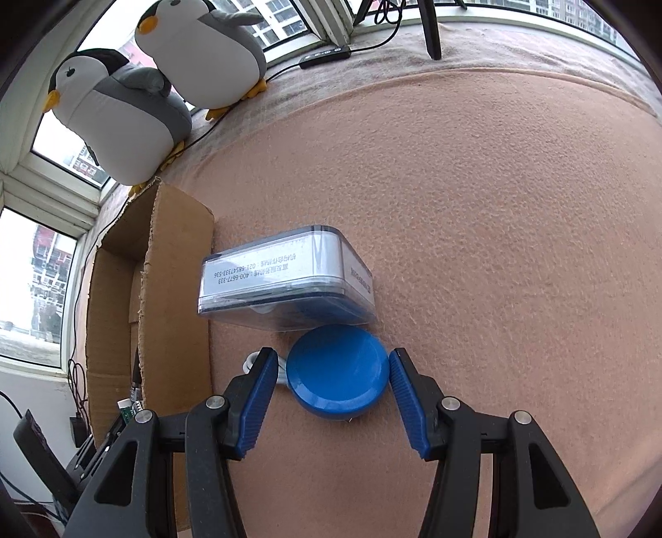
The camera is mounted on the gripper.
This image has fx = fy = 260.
> In this picture, how far from the camera is the spot at [269, 381]?
(1) 15 cm
(2) 7 cm
(3) 10 cm
3
> Please tell me the depth of the spot at [371, 365] as seen from the camera.
(1) 6 cm
(2) 11 cm
2
> Less than 7 cm between the lens and the spot at [297, 353]?
(1) No
(2) Yes
1
> The spot at [295, 158] and the spot at [340, 174]: distance?
(1) 5 cm
(2) 1 cm
(3) 3 cm
1
> What is the distance between the camera and the spot at [496, 103]?
(1) 14 cm
(2) 28 cm
(3) 20 cm
1
> what is distance of the spot at [340, 174] to the camera
(1) 9 cm
(2) 32 cm
(3) 17 cm
3
> Guess how far the spot at [295, 158] is from the lens.
(1) 10 cm
(2) 19 cm
2
